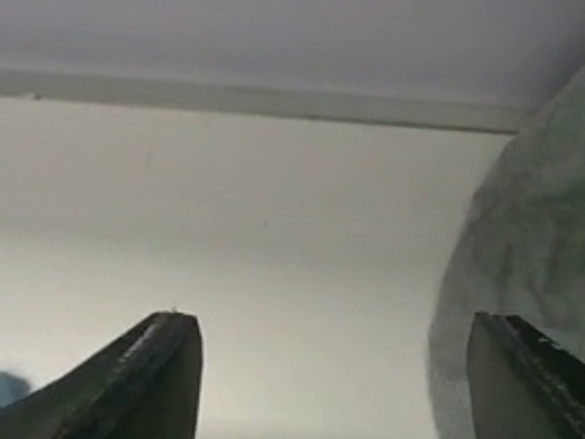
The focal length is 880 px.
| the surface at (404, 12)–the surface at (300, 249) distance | 17.7 cm |
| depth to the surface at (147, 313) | 58.6 cm |
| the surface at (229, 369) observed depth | 56.6 cm |
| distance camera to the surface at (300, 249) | 60.6 cm |
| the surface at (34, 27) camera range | 64.9 cm |
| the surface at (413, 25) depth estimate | 60.1 cm |
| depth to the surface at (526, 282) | 58.0 cm |
